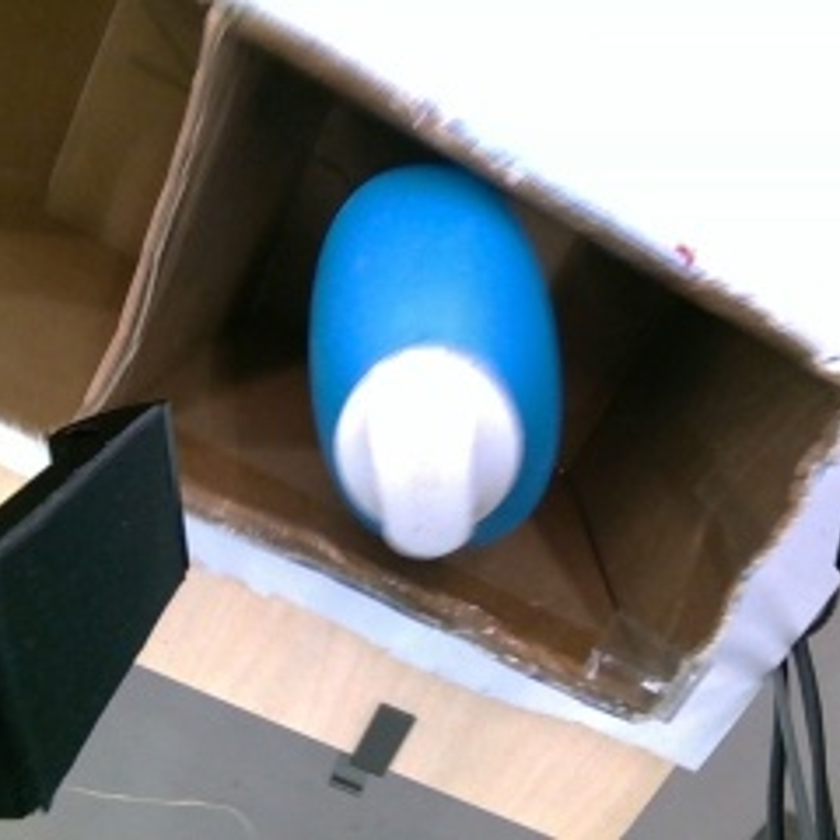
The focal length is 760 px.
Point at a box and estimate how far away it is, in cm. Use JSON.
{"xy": [705, 407], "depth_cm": 23.5}
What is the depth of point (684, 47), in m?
0.289
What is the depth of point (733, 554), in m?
0.183
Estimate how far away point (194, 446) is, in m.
0.183
